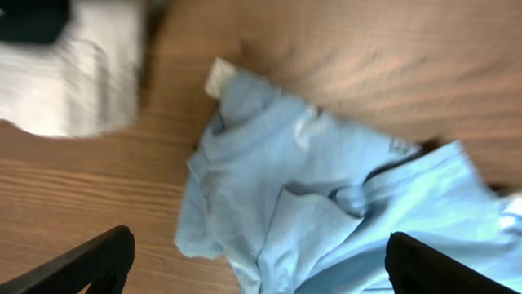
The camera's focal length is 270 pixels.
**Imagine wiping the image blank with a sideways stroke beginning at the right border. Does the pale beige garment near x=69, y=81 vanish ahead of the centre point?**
No

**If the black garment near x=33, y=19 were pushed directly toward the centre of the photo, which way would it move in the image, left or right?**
Right

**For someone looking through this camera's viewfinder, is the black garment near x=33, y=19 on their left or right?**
Left

